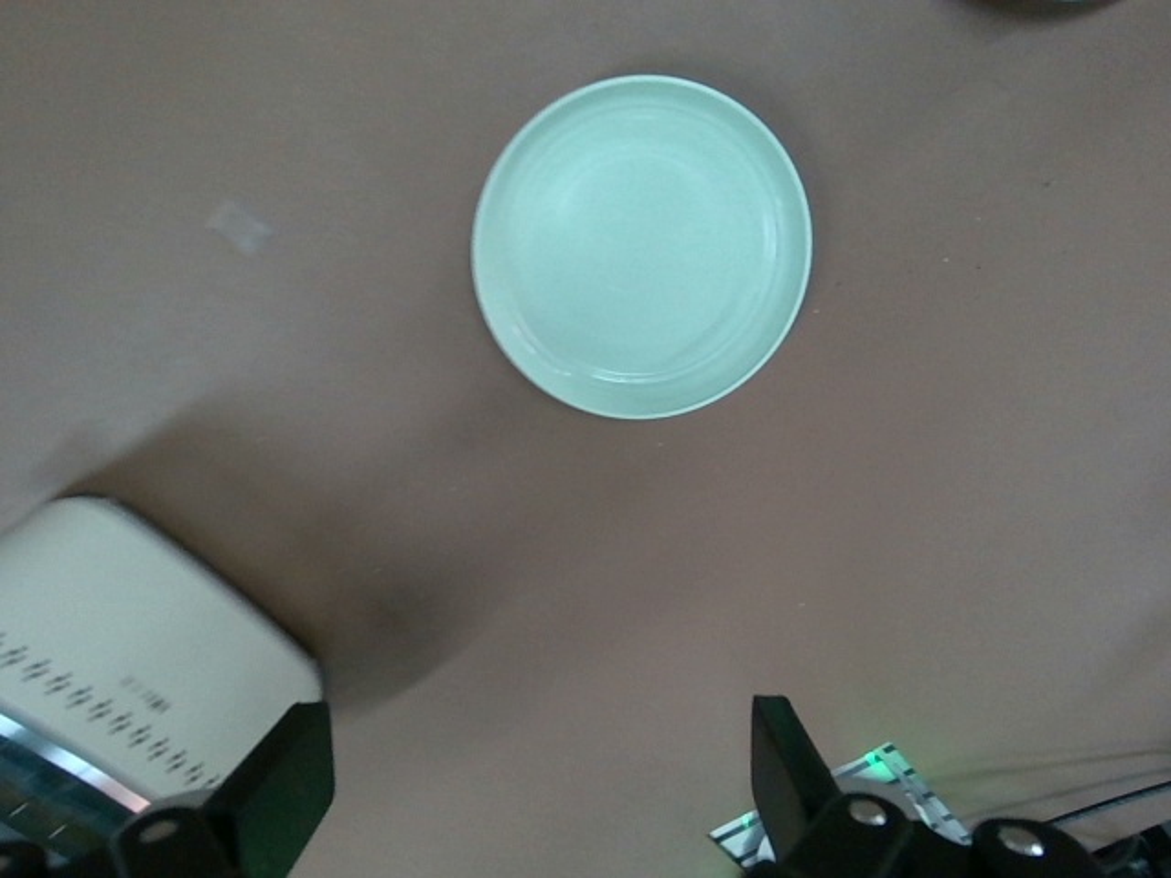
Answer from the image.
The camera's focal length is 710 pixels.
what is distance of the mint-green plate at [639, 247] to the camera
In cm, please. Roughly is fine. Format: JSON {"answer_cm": 43}
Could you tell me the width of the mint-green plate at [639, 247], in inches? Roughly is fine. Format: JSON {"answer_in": 8}
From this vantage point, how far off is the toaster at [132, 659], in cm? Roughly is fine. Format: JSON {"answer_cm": 43}
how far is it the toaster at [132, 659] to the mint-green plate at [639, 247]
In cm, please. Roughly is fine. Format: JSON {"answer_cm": 40}
